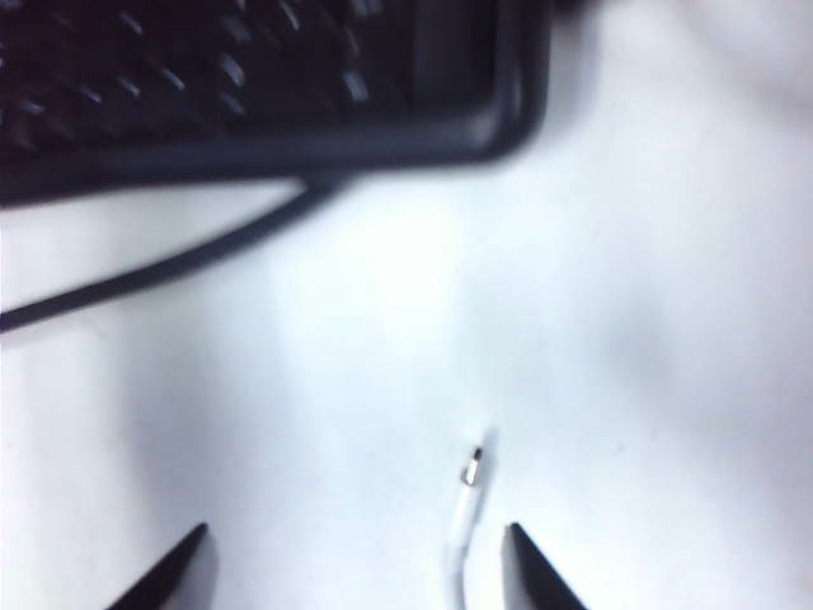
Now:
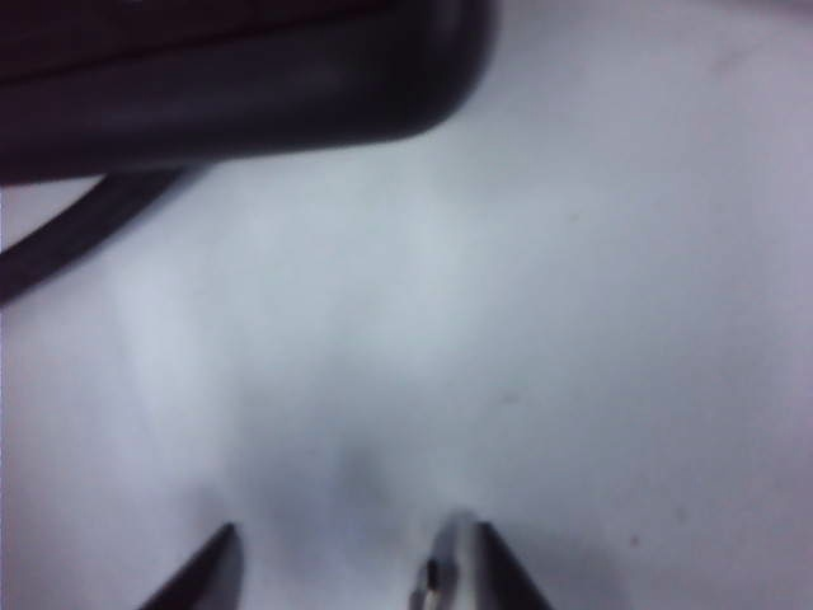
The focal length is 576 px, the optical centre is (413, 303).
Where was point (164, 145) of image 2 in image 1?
[352, 164]
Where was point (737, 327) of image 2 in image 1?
[707, 309]
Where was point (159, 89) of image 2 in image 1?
[355, 133]
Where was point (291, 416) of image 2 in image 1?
[402, 346]
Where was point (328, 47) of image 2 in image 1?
[448, 117]
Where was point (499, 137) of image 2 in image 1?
[558, 171]
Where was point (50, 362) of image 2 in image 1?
[253, 297]
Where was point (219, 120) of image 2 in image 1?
[384, 152]
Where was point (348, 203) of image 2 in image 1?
[455, 207]
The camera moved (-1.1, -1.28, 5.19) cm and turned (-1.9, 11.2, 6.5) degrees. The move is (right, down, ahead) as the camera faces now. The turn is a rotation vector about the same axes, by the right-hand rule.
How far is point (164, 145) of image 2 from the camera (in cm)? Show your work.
In image 1: (352, 164)
Lens distortion: small
Corrected for the turn = (352, 164) rotated by (1.9, -11.2, -6.5) degrees = (216, 152)
Parallax in x = 216 - 164 = 52 px
Pixels from centre = 216 - 413 = -197 px
Depth = (focal length * move right - pixels from centre * move ahead) / parallax = (576 * (-1.1) - (-197) * 5.19) / 52 = (-633.6 - (-1022.43)) / 52 = 388.83 / 52 = 7.5 cm
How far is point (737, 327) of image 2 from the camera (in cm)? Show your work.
In image 1: (707, 309)
Lens distortion: small
Corrected for the turn = (707, 309) rotated by (1.9, -11.2, -6.5) degrees = (575, 265)
Parallax in x = 575 - 737 = -162 px
Pixels from centre = 575 - 413 = 162 px
Depth = (focal length * move right - pixels from centre * move ahead) / parallax = (576 * (-1.1) - 162 * 5.19) / (-162) = (-633.6 - 840.78) / (-162) = -1474.38 / (-162) = 9.1 cm
